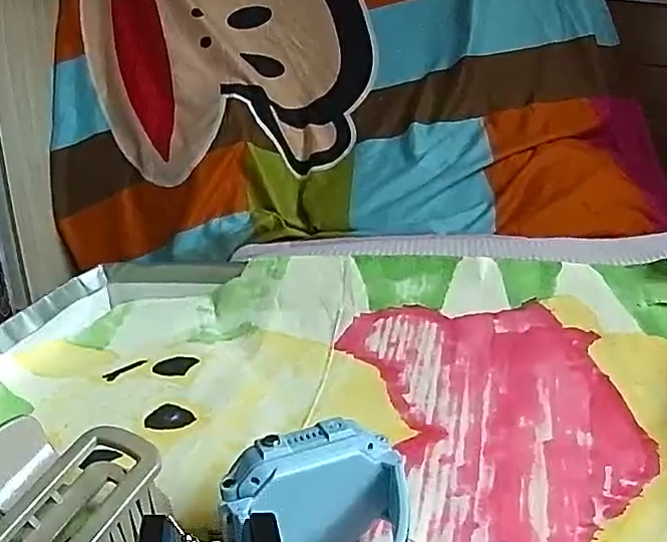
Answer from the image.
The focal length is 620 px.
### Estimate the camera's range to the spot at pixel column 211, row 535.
18.8 centimeters

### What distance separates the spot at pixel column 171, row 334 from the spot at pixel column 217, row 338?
2.8 centimeters

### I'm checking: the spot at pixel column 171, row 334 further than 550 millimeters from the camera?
no

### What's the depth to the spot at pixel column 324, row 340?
31.0 centimeters

